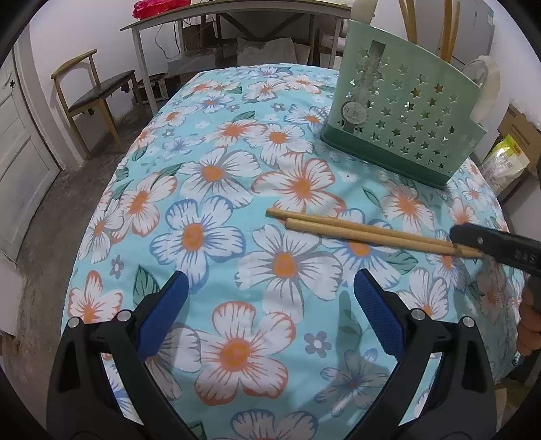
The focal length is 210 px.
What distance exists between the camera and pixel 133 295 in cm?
11.3

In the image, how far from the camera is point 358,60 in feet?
0.43

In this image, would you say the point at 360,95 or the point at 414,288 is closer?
the point at 414,288

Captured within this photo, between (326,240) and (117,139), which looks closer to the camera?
(326,240)

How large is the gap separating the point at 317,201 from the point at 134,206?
0.15 metres

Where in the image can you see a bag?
[503, 158]

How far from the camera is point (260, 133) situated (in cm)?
19.9

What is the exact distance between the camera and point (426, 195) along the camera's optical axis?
0.18m

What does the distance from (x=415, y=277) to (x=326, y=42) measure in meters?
1.83

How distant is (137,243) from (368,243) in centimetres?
17.5

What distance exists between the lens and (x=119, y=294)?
0.369 ft

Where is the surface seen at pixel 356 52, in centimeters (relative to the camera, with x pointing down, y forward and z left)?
(-14.1, 12.7, -7.3)

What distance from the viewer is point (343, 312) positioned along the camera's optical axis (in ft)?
0.38

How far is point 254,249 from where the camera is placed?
0.455 ft

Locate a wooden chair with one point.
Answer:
(98, 91)

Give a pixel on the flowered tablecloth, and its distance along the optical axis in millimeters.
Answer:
[210, 169], 165 millimeters

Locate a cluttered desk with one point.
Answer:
[235,7]

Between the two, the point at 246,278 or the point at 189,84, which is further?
the point at 189,84

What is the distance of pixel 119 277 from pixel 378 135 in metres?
0.27

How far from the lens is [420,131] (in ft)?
0.51

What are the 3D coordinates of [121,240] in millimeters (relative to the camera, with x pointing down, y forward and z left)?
(20, 135, 121)

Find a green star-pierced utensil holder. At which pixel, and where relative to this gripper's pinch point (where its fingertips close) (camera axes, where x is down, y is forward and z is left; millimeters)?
(405,125), offset (-123, 28, -131)
